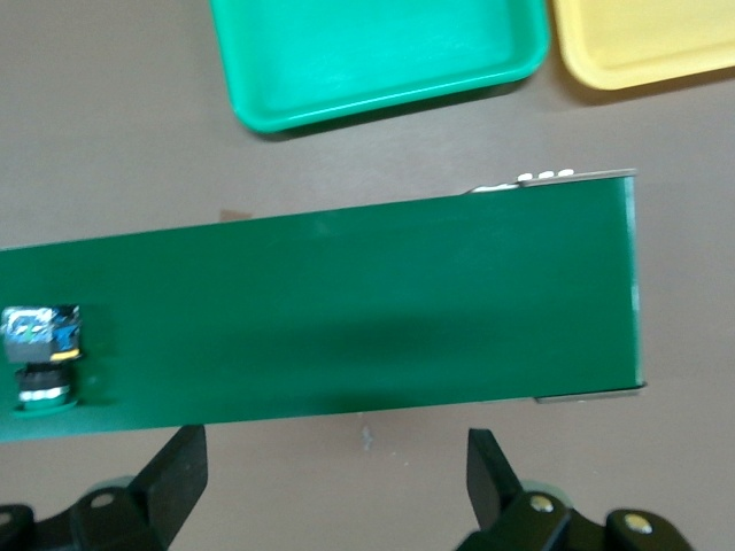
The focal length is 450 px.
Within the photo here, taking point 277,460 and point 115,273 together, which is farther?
point 277,460

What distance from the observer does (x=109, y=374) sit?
1.084 ft

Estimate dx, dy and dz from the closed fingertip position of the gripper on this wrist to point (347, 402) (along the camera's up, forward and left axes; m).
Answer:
(-0.031, 0.160, 0.006)

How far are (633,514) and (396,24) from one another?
0.37m

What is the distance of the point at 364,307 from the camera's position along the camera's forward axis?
0.32 metres

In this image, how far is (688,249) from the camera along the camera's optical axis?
0.37 meters

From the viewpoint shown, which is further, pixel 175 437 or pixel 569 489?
pixel 569 489

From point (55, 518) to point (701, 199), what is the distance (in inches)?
17.80

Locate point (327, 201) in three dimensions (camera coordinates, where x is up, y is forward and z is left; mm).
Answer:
(65, 382, 37)

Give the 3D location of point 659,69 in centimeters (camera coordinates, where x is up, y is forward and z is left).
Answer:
(15.8, 33.4, -22.0)

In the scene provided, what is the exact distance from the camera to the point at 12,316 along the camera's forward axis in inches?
12.69

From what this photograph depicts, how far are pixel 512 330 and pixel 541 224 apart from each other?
0.08 meters

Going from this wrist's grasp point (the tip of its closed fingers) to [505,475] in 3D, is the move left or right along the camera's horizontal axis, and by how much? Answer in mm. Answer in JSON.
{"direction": "right", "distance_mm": 47}

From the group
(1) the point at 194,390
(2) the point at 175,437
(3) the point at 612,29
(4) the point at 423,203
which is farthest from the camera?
(3) the point at 612,29

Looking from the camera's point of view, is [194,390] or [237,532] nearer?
[194,390]

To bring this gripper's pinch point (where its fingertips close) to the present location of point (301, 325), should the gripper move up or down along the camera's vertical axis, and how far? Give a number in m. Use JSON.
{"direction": "up", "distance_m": 0.025}

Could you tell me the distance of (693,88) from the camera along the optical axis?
1.167 ft

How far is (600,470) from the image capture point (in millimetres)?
393

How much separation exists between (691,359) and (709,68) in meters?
0.23

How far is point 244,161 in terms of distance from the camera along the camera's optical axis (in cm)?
38.3

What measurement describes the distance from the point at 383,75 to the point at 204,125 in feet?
0.52

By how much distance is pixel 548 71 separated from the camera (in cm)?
36.1

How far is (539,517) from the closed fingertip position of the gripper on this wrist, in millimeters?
81

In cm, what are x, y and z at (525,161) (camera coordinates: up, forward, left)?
(9.7, 37.0, -12.9)

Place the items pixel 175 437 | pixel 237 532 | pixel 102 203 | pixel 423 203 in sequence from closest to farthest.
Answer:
pixel 175 437 < pixel 423 203 < pixel 102 203 < pixel 237 532

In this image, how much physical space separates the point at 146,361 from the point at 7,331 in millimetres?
101

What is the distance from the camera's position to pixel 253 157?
15.04 inches
